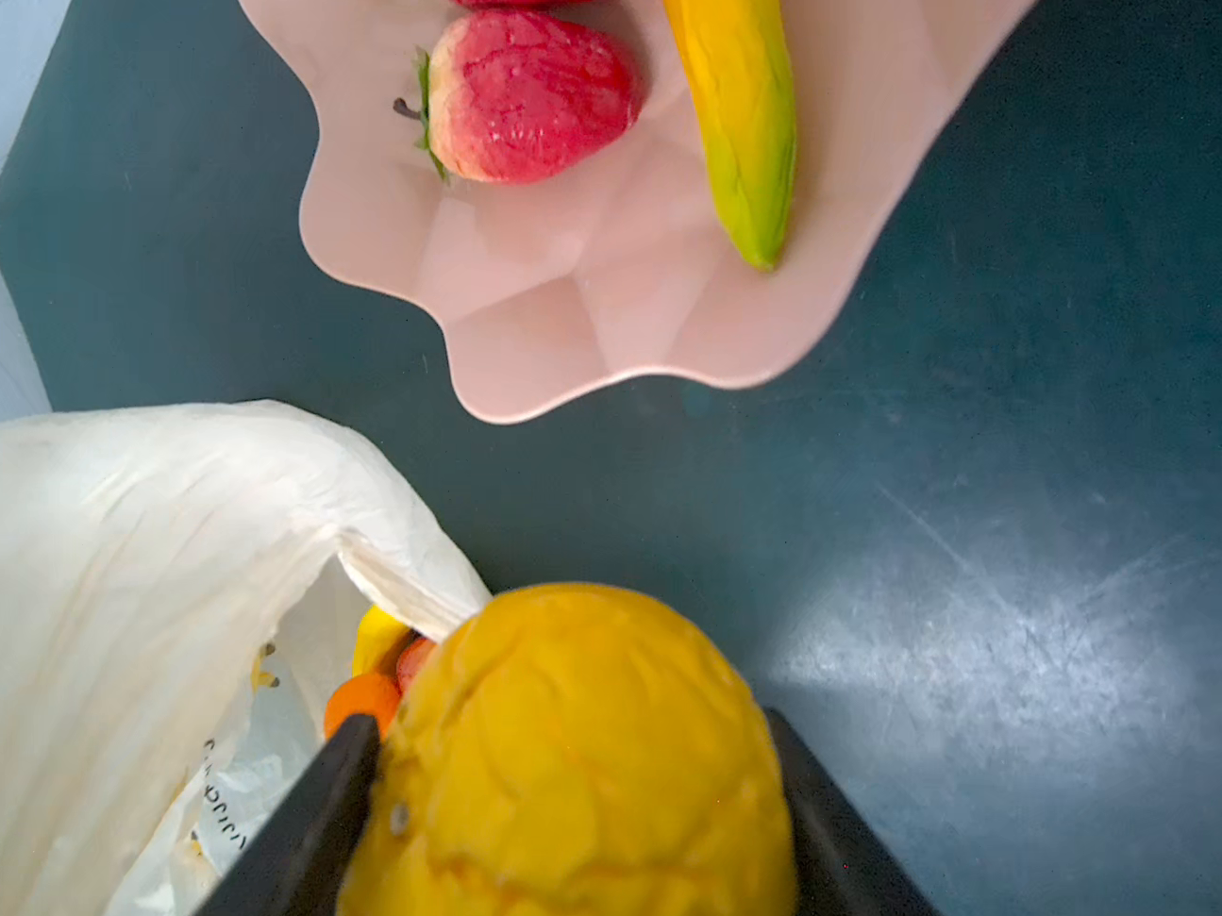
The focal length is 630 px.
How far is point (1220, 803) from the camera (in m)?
0.17
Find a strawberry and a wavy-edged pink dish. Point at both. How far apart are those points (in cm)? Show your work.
Strawberry: pixel (527, 85), depth ≈ 19.7 cm
Wavy-edged pink dish: pixel (584, 281), depth ≈ 21.8 cm
Offset across the image ≈ 5.7 cm
Depth offset = 21.8 − 19.7 = 2.1 cm
Total distance = √(offset across the image² + depth offset²) = √(5.7² + 2.1²) = 6.1 cm
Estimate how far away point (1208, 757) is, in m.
0.17
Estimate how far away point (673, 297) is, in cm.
18.8
